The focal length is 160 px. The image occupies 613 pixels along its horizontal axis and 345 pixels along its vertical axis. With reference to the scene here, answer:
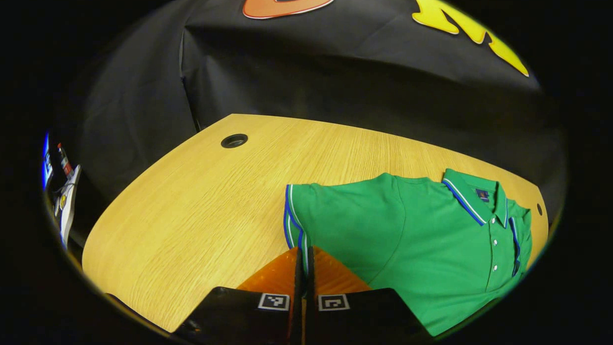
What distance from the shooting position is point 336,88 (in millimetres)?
298

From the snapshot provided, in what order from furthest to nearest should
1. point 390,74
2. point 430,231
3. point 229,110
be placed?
point 229,110
point 390,74
point 430,231

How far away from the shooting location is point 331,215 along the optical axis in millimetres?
143

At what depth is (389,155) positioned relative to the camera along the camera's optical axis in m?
0.251

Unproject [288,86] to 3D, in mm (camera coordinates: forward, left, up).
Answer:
(331, 43, 236)

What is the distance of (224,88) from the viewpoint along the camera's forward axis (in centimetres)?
38.9

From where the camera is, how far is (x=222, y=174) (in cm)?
22.0

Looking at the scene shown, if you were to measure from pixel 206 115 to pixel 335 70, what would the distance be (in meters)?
0.491

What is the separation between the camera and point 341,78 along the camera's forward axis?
0.905ft

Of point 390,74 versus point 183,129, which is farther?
point 183,129

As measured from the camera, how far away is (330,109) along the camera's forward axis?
33.5 centimetres

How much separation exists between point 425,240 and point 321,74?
371mm

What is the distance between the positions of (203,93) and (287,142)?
456 mm

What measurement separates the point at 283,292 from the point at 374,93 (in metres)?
0.368

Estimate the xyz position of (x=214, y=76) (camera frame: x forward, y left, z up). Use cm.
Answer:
(36.4, 30.2, 36.1)

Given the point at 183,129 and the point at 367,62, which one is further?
the point at 183,129

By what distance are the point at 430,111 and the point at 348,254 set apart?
0.347 metres

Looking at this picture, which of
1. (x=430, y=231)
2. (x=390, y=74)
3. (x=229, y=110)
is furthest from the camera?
(x=229, y=110)

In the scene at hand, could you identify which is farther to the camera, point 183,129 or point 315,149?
point 183,129

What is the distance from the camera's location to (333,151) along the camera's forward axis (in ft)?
0.853

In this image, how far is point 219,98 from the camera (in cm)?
41.9

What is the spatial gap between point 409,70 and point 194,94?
2.279 ft

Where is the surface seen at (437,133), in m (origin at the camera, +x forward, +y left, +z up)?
(0.260, -0.297, 0.102)
